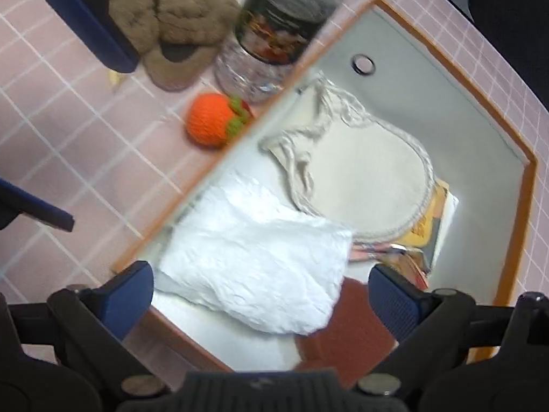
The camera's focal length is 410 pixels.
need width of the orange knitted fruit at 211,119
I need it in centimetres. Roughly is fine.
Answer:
5cm.
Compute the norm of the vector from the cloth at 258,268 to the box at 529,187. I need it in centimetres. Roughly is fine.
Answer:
24cm.
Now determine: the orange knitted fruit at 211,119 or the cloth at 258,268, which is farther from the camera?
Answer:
The orange knitted fruit.
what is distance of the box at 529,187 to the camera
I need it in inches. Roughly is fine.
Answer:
11in.
